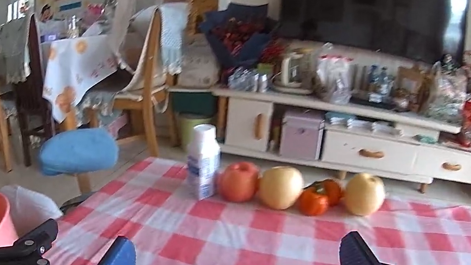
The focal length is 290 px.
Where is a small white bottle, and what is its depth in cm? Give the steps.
Position in the image: (203, 153)
Opposite edges: (202, 199), (204, 124)
Apparent span = √((204 − 202)² + (199 − 124)²) = 75 px
Physical span ≈ 14.0 cm
Distance = focal length × physical span / apparent span = 290 × 14.0 / 75 = 54.1 cm
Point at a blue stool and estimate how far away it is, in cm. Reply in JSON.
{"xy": [76, 151], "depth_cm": 77.3}
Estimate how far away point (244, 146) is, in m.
1.635
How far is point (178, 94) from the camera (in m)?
1.705
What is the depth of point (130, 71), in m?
1.342
